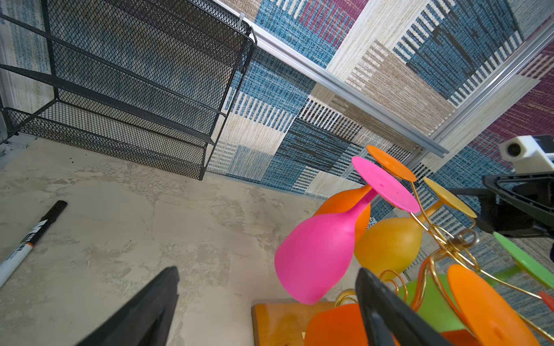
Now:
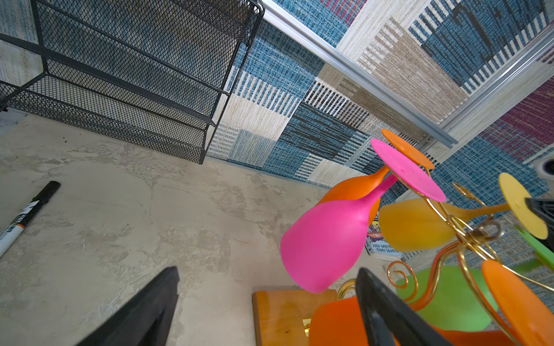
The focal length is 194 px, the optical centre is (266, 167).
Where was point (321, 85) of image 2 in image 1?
[314, 102]
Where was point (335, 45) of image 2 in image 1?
[325, 66]
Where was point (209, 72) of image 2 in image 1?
[208, 94]
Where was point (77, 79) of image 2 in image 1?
[85, 104]
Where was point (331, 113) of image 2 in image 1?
[325, 128]
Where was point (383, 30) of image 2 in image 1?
[369, 51]
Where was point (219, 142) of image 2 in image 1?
[218, 157]
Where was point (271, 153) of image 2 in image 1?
[269, 167]
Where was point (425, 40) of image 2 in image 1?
[409, 58]
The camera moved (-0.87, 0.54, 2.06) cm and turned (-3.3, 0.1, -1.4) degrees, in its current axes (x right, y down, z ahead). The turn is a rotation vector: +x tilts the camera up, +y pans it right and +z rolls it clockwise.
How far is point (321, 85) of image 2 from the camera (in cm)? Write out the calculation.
Match in image 1: (314, 102)
Lens distortion: small
With the camera's turn undone = (314, 102) rotated by (3.3, -0.1, 1.4) degrees = (316, 91)
Parallax in y = 91 - 85 = 6 px, too small to triangulate
Estimated depth ≈ 54.3 cm
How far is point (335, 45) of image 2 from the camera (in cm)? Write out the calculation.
Match in image 1: (325, 66)
Lens distortion: small, but non-square pixels can throw off triangulation
Estimated depth ≈ 47.6 cm
